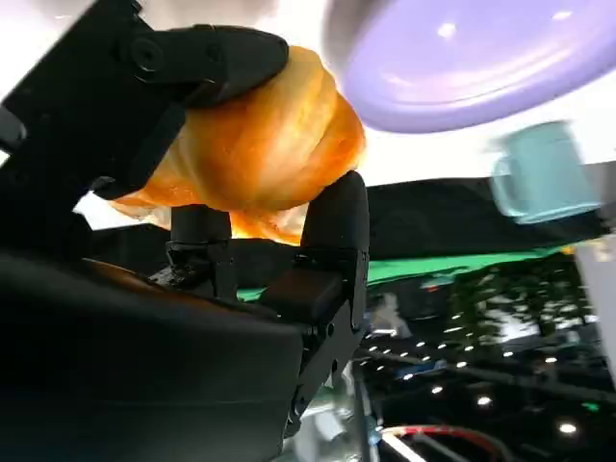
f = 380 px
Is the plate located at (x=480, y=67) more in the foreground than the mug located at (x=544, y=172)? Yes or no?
yes
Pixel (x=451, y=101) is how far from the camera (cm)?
28.8 cm
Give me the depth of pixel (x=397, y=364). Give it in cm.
473.2 cm
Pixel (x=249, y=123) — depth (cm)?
8.9 cm
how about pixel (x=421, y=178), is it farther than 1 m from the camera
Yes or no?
no
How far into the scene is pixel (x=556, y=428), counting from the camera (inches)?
152.7 in
